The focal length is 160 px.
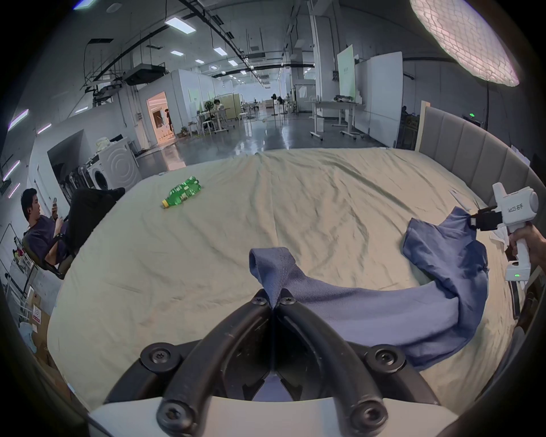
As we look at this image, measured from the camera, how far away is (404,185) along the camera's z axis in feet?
1.553

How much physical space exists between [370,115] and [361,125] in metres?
0.534

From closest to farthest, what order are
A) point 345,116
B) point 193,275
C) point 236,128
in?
point 193,275 < point 345,116 < point 236,128

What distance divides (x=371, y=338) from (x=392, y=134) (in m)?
3.077

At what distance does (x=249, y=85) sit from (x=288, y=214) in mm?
7197

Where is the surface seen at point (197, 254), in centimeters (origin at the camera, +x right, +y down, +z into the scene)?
(-17.2, 8.0, 33.6)

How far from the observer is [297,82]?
5036 millimetres

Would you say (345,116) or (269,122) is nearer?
(345,116)

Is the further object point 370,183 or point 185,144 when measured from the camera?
point 185,144

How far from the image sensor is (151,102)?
4.330 meters

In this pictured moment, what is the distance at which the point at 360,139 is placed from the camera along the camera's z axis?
107.76 inches

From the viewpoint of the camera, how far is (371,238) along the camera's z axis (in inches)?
12.57

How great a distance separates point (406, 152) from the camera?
0.768 m

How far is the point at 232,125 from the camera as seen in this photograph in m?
4.987

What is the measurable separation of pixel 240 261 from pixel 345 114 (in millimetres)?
5353

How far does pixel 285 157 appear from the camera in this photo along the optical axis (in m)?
0.729

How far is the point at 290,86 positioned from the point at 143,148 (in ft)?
21.819

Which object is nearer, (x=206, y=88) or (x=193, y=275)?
(x=193, y=275)

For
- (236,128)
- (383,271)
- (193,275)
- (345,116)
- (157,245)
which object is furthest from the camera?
(236,128)

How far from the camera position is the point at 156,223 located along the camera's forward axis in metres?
0.449

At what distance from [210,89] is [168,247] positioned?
7470 millimetres

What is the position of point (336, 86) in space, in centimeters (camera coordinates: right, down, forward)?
(210.2, -439.5, 391.4)

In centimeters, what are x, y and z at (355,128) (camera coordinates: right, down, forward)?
(214.6, -237.0, 343.7)
